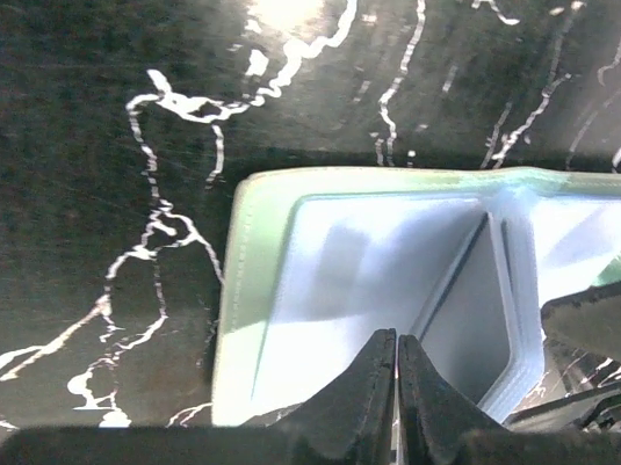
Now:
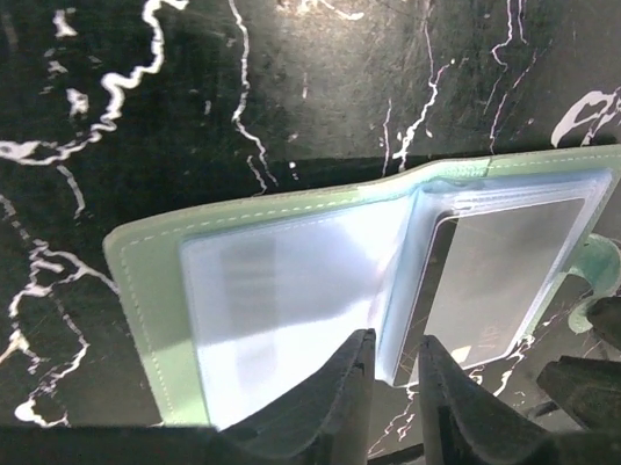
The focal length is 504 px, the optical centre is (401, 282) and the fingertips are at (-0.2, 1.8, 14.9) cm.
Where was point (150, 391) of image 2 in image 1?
[209, 371]
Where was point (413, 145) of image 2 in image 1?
[512, 149]
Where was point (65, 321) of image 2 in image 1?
[155, 289]
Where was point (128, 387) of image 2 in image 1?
[185, 365]
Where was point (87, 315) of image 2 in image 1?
[177, 285]
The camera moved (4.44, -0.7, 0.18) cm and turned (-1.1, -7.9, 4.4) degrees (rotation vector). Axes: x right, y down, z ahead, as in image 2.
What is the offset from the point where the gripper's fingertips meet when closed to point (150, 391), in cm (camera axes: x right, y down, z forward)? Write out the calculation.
In image 1: (209, 371)
Lens distortion: small
Corrected for the turn = (209, 371) rotated by (1.1, 7.9, -4.4) degrees = (292, 369)
Parallax in x = 292 - 150 = 142 px
Pixels from centre = 292 - 401 = -109 px
Depth = (focal length * move right - pixels from centre * move ahead) / parallax = (504 * 4.44 - (-109) * 0.18) / 142 = (2237.76 - (-19.62)) / 142 = 2257.38 / 142 = 15.9 cm
Right of the camera = (x - centre x) * depth / focal length = (150 - 401) * 15.9 / 504 = -7.9 cm
Down from the camera = (y - centre y) * depth / focal length = (391 - 282) * 15.9 / 504 = 3.4 cm
From the fingertips = (right, down, depth) - fingertips = (-7.9, 3.4, 15.9) - (-0.2, 1.8, 14.9) = (-7.7, 1.6, 1.0) cm
Between the fingers? no
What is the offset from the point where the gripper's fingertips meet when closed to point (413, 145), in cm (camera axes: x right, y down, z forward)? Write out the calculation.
In image 1: (512, 149)
Lens distortion: small
Corrected for the turn = (512, 149) rotated by (1.1, 7.9, -4.4) degrees = (577, 122)
Parallax in x = 577 - 413 = 164 px
Pixels from centre = 577 - 401 = 176 px
Depth = (focal length * move right - pixels from centre * move ahead) / parallax = (504 * 4.44 - 176 * 0.18) / 164 = (2237.76 - 31.68) / 164 = 2206.08 / 164 = 13.5 cm
Right of the camera = (x - centre x) * depth / focal length = (413 - 401) * 13.5 / 504 = 0.3 cm
Down from the camera = (y - centre y) * depth / focal length = (145 - 282) * 13.5 / 504 = -3.7 cm
From the fingertips = (right, down, depth) - fingertips = (0.3, -3.7, 13.5) - (-0.2, 1.8, 14.9) = (0.5, -5.5, -1.4) cm
Between the fingers? no
